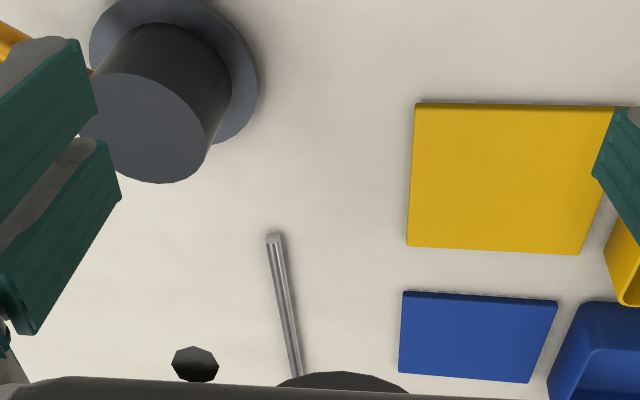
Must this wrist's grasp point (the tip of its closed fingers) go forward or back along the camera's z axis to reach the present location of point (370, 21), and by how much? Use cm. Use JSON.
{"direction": "forward", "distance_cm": 15.9}

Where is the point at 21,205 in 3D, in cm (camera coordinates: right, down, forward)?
(-6.3, 0.1, 11.4)

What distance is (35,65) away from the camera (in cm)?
10.9

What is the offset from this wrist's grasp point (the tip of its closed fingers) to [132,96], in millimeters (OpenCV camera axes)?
(-98, -34, 133)

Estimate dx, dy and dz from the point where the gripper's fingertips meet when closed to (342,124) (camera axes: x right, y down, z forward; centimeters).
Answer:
(0.7, -3.1, 20.7)

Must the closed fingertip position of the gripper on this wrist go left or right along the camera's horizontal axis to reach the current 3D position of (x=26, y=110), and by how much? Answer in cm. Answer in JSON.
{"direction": "left", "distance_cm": 6.2}

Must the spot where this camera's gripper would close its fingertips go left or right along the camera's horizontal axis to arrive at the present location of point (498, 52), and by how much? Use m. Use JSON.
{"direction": "right", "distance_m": 0.089}

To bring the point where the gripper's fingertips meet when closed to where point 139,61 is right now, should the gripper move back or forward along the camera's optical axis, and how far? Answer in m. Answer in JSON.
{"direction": "forward", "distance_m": 0.132}

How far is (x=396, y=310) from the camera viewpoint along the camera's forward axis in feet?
1.523

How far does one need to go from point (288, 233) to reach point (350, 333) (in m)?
0.137

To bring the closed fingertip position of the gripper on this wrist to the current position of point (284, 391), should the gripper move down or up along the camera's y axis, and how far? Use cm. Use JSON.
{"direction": "down", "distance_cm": 2.5}

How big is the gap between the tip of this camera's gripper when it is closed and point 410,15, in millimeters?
178

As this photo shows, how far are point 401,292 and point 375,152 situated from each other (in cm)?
14.7

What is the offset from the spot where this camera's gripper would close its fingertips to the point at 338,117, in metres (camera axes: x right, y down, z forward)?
(0.005, -0.035, 0.204)

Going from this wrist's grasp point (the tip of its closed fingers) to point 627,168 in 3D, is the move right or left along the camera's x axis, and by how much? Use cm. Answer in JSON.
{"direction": "right", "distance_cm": 5.9}

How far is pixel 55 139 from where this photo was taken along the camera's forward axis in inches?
4.42

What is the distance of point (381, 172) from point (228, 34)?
133 millimetres

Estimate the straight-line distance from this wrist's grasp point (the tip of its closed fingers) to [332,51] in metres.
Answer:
0.186

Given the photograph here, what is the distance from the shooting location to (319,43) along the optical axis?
0.994 feet

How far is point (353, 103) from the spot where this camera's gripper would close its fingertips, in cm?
20.0
